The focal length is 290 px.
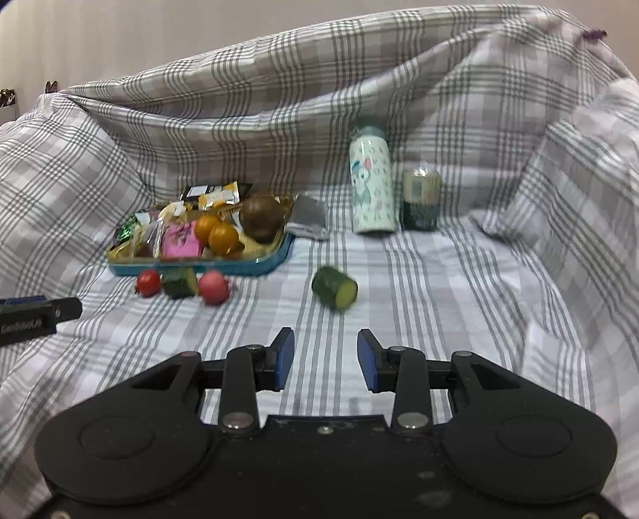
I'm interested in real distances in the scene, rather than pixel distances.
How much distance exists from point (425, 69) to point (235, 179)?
15.31 inches

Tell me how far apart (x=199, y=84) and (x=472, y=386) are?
545 mm

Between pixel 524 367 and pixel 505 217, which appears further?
pixel 505 217

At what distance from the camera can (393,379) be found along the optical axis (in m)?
0.094

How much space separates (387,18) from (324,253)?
0.375 metres

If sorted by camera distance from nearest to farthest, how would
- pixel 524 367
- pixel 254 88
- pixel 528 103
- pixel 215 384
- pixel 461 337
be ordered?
pixel 215 384
pixel 524 367
pixel 461 337
pixel 528 103
pixel 254 88

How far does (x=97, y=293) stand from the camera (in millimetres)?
352

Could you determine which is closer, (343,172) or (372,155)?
(372,155)

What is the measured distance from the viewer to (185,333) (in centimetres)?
28.9

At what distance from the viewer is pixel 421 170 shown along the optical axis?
42.1 cm

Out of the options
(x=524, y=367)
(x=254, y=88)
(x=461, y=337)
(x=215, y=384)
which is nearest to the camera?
(x=215, y=384)

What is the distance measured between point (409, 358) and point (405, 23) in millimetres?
470

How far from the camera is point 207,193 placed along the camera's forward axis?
0.512 metres

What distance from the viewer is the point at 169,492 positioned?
33 mm

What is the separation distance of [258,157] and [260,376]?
0.487m

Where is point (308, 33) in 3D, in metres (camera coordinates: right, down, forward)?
(-0.028, -0.347, 0.355)

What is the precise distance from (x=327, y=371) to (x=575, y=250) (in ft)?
1.011

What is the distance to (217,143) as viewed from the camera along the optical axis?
1.550 ft

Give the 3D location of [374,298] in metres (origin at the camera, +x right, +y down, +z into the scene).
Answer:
(0.051, 0.040, 0.325)

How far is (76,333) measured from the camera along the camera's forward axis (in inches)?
10.86

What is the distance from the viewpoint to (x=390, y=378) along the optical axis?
0.310ft

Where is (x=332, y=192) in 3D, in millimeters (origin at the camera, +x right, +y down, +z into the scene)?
(9, -123, 520)
